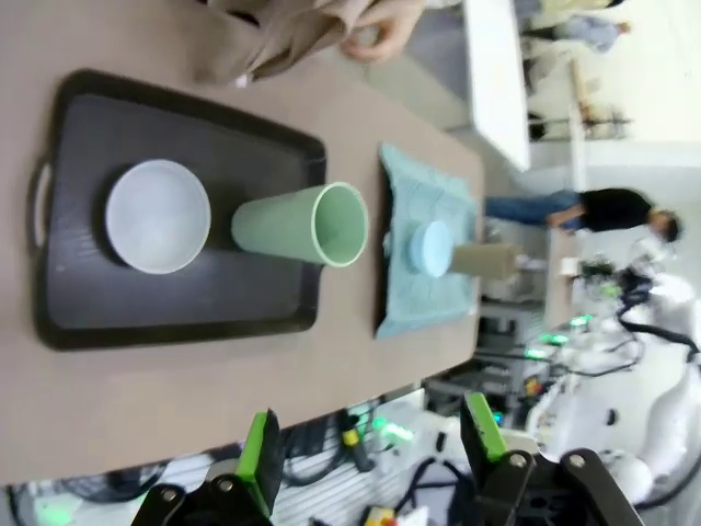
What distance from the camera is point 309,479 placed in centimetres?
93.3

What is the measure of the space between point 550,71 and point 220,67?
4.261 metres

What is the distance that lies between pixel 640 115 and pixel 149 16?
4.527 m

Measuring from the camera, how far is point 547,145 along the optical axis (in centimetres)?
369.2

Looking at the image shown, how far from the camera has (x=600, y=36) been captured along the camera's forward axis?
2.664 meters

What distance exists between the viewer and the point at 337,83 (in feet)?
2.360

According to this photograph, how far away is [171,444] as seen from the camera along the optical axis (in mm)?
468

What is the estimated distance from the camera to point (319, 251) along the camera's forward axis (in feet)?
1.343

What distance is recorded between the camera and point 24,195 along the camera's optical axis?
0.982 feet

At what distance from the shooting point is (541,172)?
3.781 m

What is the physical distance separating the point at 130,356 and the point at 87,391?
71 millimetres

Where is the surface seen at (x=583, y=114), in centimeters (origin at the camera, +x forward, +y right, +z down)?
(350.0, 257.3, -168.6)

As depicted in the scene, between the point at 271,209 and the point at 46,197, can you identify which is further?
the point at 271,209

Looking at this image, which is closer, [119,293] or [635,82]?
[119,293]

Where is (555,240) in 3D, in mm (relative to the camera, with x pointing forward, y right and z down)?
(2294, 1357, -198)

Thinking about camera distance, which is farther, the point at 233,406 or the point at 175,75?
the point at 233,406

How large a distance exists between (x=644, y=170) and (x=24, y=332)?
4741mm

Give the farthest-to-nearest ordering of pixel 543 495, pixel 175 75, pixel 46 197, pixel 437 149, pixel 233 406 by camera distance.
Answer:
pixel 437 149 > pixel 233 406 > pixel 175 75 > pixel 46 197 > pixel 543 495

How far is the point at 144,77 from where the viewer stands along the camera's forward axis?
396 millimetres

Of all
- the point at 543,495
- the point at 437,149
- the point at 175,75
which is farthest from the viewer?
the point at 437,149

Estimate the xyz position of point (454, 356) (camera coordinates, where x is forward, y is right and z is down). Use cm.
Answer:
(117.6, 34.0, 26.3)

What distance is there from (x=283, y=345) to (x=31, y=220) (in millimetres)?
436

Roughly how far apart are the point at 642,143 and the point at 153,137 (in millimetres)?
4529
